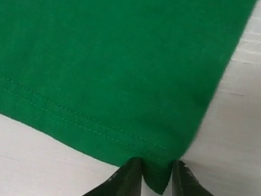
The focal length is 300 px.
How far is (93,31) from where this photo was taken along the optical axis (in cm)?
14.5

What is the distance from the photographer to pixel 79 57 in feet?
0.49

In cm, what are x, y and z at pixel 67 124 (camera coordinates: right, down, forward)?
(-3.2, 1.4, 16.2)

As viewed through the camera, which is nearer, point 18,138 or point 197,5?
point 197,5

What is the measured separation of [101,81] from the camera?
0.491 ft

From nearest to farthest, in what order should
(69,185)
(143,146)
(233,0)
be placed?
(233,0)
(143,146)
(69,185)

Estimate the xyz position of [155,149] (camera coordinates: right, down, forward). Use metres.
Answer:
(0.012, 0.025, 0.148)

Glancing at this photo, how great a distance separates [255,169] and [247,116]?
0.03 m

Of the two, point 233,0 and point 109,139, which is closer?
point 233,0

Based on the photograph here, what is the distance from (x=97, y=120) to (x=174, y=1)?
6.8 cm

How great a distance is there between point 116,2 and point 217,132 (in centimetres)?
7.3

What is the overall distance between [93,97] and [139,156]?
1.47 inches

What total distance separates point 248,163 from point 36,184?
124 mm

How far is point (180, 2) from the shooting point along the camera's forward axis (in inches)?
5.04

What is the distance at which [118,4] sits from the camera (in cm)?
13.8

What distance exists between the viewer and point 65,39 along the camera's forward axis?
15.1 centimetres

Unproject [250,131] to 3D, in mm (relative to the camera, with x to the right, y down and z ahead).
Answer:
(54, 15, 131)

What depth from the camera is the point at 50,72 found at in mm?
158

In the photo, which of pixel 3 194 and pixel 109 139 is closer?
pixel 109 139

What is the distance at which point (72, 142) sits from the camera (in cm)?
16.5

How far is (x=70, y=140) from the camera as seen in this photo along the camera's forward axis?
0.17 m

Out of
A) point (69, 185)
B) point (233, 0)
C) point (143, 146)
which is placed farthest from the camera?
point (69, 185)

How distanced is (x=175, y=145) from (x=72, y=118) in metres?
0.06
